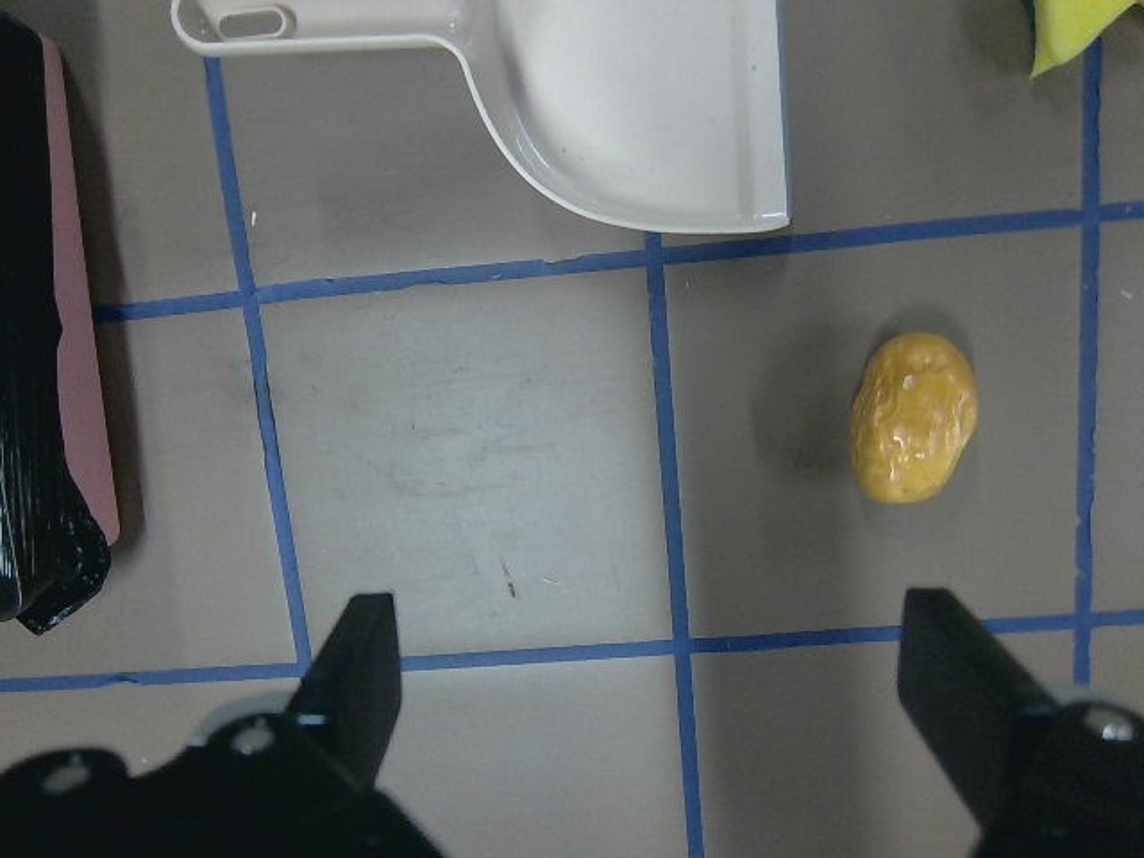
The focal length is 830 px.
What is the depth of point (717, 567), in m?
0.49
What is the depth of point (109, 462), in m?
0.49
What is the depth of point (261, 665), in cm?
51.2
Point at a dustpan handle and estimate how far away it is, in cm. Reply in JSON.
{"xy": [308, 31], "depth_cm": 45.1}
